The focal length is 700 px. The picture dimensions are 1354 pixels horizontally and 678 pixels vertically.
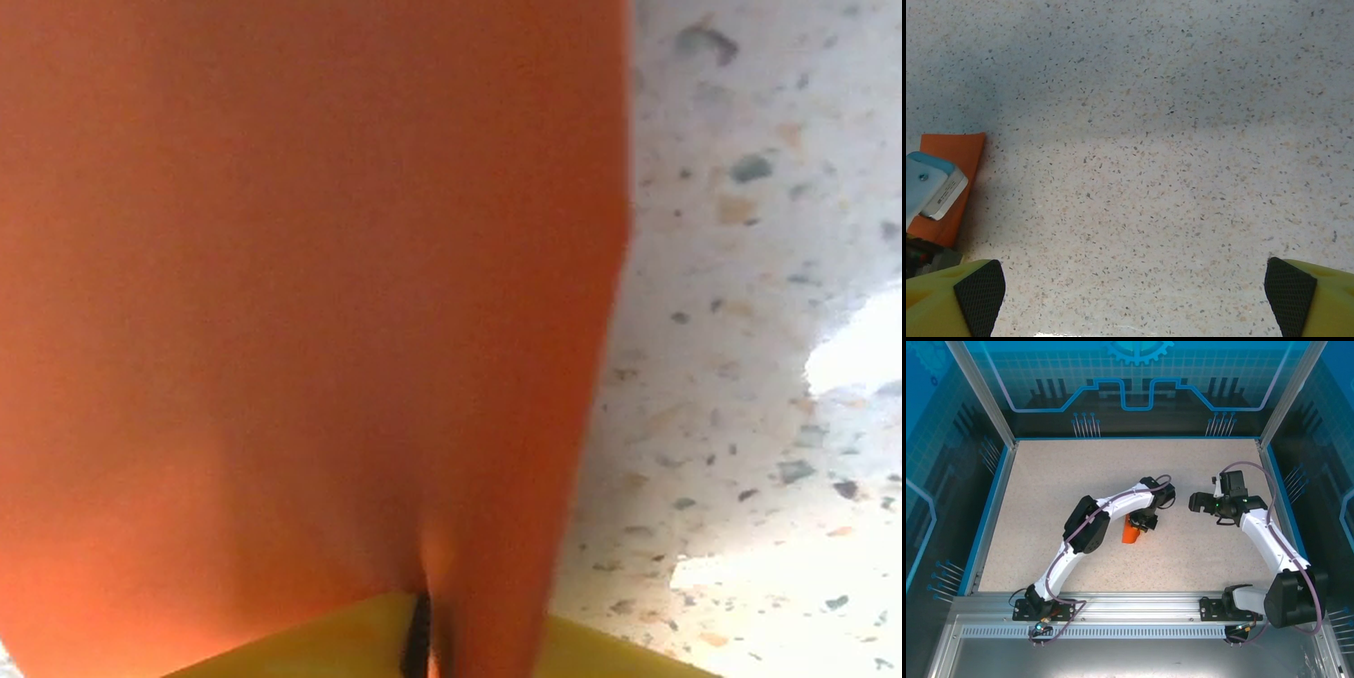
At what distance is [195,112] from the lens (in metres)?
0.063

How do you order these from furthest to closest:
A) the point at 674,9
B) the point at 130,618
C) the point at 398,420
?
1. the point at 130,618
2. the point at 398,420
3. the point at 674,9

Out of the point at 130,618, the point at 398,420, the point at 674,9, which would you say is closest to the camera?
the point at 674,9

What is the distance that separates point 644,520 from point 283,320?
1.75 inches

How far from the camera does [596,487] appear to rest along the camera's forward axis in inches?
2.98

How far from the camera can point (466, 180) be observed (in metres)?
0.062

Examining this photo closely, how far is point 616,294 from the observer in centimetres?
6.4

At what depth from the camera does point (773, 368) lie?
6.6cm

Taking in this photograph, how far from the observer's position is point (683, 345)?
0.066m

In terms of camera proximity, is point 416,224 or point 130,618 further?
point 130,618

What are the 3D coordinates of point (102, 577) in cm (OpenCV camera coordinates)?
(-4.9, 3.3, 9.5)

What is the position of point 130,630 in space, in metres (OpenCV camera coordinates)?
(-0.047, 0.043, 0.100)

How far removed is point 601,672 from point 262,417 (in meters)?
0.044

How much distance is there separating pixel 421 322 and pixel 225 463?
3.2 cm

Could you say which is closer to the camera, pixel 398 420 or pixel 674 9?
pixel 674 9

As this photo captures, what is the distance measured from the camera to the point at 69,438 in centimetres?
8.4

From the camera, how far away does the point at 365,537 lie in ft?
0.273

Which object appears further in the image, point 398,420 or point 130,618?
point 130,618

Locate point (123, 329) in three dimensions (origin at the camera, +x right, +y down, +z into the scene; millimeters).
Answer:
(-36, -1, 75)

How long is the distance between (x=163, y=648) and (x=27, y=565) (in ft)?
0.075

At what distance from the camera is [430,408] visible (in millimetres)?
74

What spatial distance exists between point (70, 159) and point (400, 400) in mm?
40
